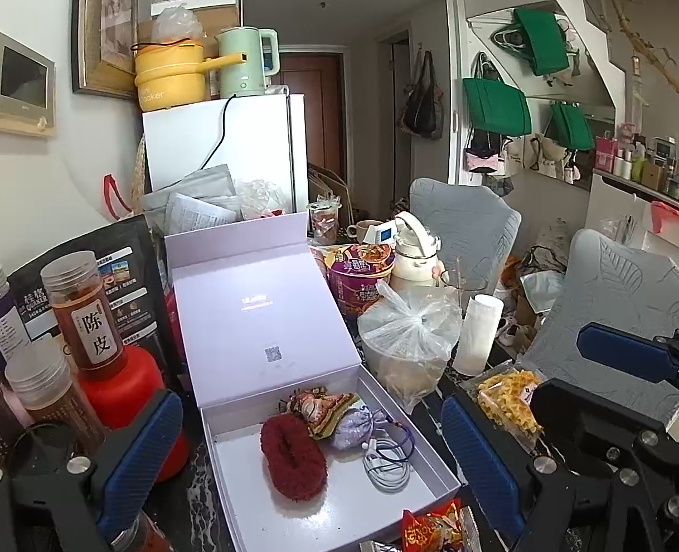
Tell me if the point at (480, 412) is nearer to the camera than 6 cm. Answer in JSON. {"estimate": false}
